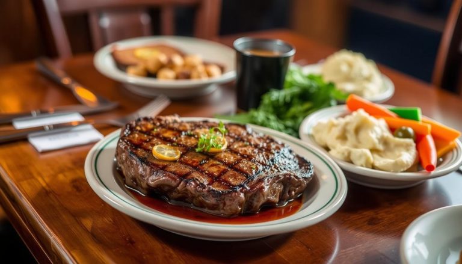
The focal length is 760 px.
What's the camera's distance to the vegetable side dish @ (379, 140)?
(A) 986 mm
(B) 488 mm
Answer: A
Which is nearest the camera out of the grilled steak and point (106, 83)?
(A) point (106, 83)
(B) the grilled steak
Answer: B
How far is the vegetable side dish @ (379, 140) located from the green leafy garnish @ (291, 102)?
(A) 219 mm
(B) 466 mm
(C) 103 mm
Answer: A
Find which of point (267, 177) and the white serving bowl @ (169, 85) lies farther from the camera.
(A) the white serving bowl @ (169, 85)
(B) point (267, 177)
Answer: A
